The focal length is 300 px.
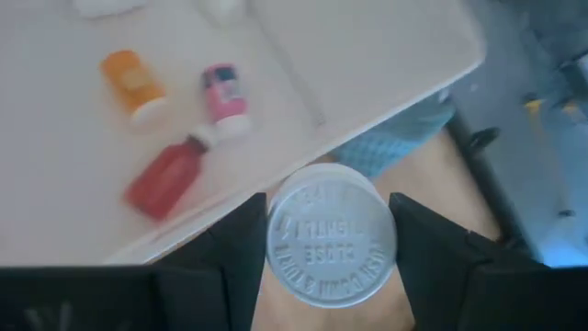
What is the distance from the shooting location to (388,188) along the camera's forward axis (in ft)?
1.399

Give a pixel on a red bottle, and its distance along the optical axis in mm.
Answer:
(165, 179), 297 mm

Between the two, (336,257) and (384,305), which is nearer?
(336,257)

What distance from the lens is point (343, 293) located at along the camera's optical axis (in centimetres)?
9.0

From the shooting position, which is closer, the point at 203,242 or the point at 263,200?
the point at 203,242

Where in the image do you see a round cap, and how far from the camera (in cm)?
(332, 244), 9.0 cm

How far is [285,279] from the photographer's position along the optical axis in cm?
9.1

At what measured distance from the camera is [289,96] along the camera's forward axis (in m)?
0.386

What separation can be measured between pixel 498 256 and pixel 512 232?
53.9 cm

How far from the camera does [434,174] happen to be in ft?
1.537

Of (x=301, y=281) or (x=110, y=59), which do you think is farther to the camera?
(x=110, y=59)

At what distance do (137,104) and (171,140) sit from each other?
48mm

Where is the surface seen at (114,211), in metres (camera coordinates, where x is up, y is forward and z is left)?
(-0.044, 0.283, 0.171)

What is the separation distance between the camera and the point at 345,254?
90 millimetres

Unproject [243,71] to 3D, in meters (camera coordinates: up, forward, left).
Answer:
(0.117, 0.370, 0.062)

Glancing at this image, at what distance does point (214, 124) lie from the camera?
33.9cm

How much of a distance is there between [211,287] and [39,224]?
0.941 feet

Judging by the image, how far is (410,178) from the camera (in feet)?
1.466
